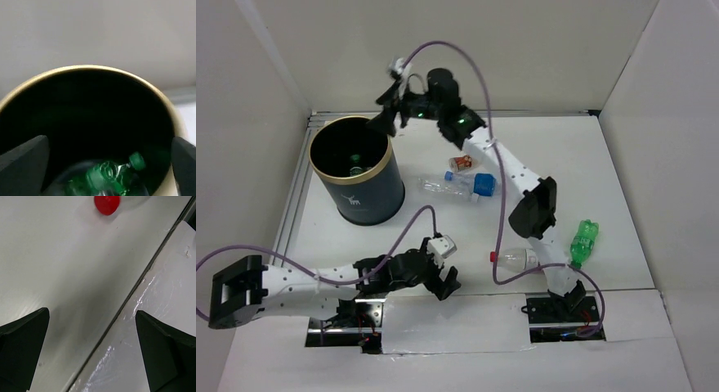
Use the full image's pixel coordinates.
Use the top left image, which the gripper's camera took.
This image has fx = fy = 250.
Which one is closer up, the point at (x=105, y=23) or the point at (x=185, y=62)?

the point at (x=105, y=23)

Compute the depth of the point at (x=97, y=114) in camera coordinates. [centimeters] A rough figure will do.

38 centimeters

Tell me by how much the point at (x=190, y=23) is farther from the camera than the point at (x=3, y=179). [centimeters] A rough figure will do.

45 centimeters

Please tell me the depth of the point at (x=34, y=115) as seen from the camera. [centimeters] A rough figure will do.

35 centimeters

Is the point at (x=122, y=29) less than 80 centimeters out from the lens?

yes

